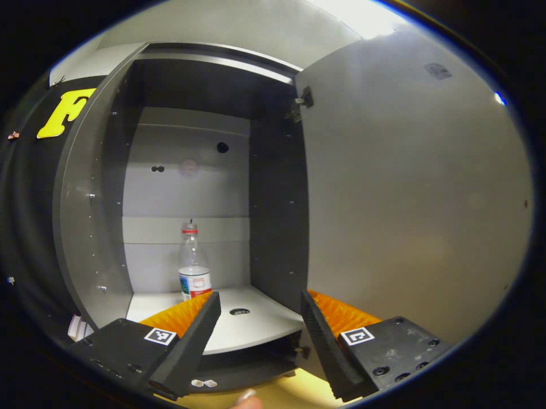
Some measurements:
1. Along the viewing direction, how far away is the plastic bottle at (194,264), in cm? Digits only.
29.7
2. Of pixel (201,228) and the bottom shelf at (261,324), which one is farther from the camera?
pixel (201,228)
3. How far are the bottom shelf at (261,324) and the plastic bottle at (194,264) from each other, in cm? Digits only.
19.6
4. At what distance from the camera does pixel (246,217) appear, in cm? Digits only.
53.9
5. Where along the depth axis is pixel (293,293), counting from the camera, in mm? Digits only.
339
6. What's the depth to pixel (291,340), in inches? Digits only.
12.1
